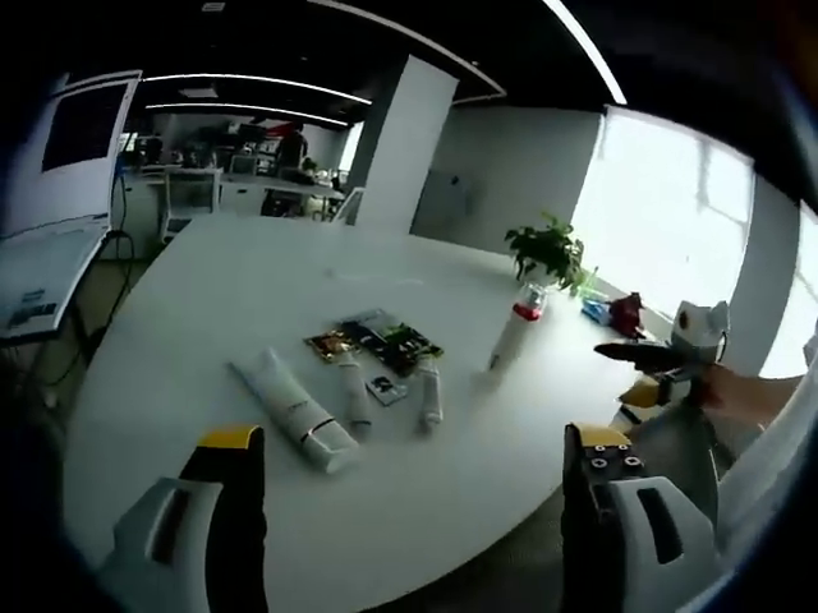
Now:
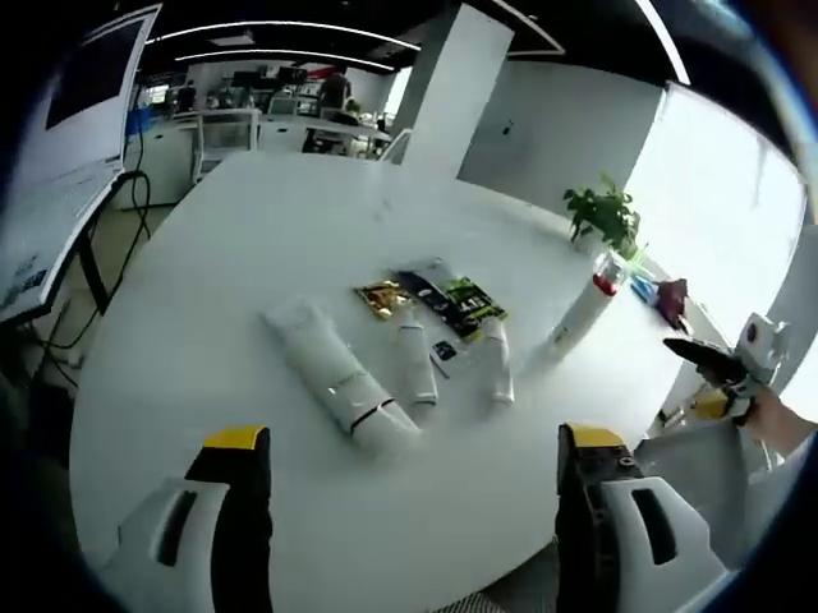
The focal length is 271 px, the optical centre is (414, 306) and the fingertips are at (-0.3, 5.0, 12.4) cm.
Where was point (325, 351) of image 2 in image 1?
[281, 386]
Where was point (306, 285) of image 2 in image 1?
[265, 336]
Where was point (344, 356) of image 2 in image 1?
[295, 389]
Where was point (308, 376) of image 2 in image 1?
[268, 406]
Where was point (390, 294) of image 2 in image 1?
[335, 341]
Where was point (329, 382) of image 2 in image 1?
[284, 410]
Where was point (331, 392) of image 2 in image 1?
[287, 418]
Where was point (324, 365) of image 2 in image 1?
[280, 397]
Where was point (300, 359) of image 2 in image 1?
[261, 394]
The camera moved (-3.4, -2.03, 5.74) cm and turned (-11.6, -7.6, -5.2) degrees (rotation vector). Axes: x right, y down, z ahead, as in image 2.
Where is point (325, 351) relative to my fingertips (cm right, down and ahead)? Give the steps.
Same point in image 1: (281, 386)
Lens distortion: too large to triangulate
Estimated depth ≈ 22.5 cm
Right of the camera ≈ -7.7 cm
Down from the camera ≈ 3.9 cm
From the fingertips = (right, down, depth) − fingertips = (-7.7, 3.9, 22.5) − (-0.3, 5.0, 12.4) = (-7.4, -1.1, 10.1) cm
If I closed now, would that point be between the fingertips? no
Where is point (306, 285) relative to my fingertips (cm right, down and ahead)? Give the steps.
Same point in image 1: (265, 336)
Lens distortion: too large to triangulate
Estimated depth ≈ 31.2 cm
Right of the camera ≈ -13.2 cm
Down from the camera ≈ -2.6 cm
From the fingertips = (right, down, depth) − fingertips = (-13.2, -2.6, 31.2) − (-0.3, 5.0, 12.4) = (-12.9, -7.6, 18.8) cm
If I closed now, would that point be between the fingertips? no
